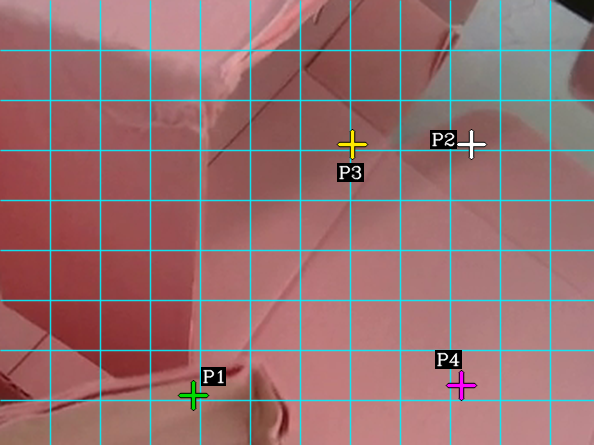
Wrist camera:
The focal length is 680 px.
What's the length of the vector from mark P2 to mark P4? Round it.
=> 10cm
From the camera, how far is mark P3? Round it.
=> 23cm
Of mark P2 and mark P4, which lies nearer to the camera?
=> Mark P4
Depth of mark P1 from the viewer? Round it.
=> 7cm
